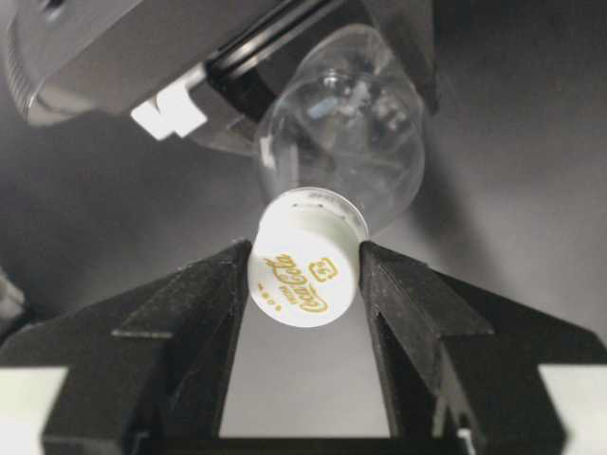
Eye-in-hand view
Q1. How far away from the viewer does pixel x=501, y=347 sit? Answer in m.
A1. 0.084 m

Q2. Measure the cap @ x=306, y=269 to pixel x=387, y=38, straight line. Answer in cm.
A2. 12.8 cm

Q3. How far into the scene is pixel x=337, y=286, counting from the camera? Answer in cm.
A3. 15.6 cm

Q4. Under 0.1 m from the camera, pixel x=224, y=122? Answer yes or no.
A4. no

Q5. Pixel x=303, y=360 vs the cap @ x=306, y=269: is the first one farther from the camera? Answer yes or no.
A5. yes

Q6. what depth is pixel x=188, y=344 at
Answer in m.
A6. 0.104 m

